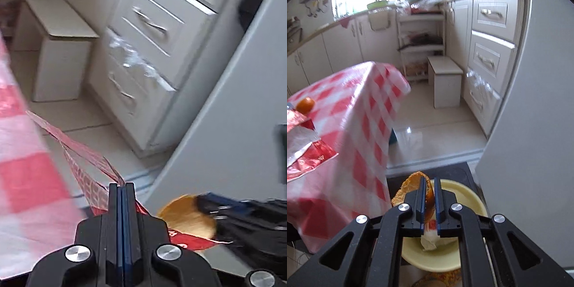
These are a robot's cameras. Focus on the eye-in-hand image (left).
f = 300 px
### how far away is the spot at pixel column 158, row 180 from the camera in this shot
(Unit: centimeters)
Its depth is about 65.1 centimeters.

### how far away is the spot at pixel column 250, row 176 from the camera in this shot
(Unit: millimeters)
I'd estimate 484 millimeters.

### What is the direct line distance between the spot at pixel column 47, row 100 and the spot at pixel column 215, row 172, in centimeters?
I get 67.8 centimeters.

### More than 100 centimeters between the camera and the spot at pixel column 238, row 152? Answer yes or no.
No.

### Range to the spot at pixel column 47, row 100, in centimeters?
I'd say 99.2 centimeters.

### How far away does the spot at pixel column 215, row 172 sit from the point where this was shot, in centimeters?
53.4 centimeters.

